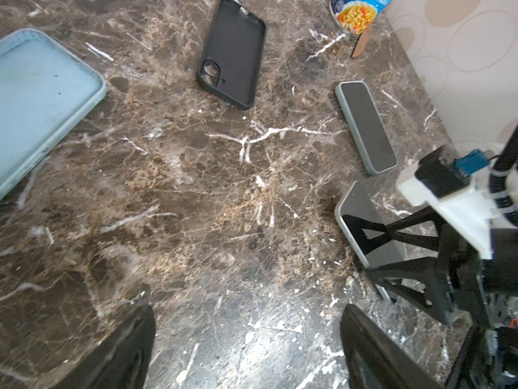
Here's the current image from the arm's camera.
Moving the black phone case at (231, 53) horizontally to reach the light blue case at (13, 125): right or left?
Left.

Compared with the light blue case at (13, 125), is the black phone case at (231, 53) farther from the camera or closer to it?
Farther.

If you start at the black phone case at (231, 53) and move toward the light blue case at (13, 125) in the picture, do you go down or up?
Down.

